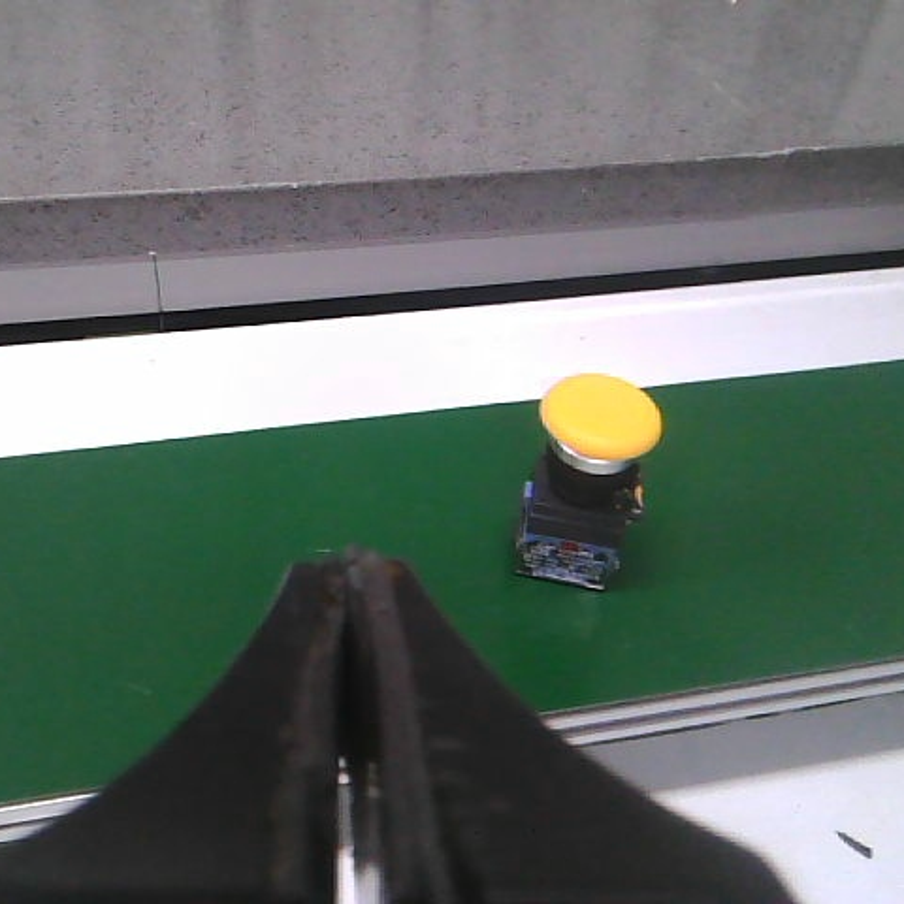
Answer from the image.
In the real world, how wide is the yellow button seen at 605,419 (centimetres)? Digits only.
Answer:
3.7
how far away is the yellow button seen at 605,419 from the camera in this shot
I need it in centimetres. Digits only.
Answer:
29.7
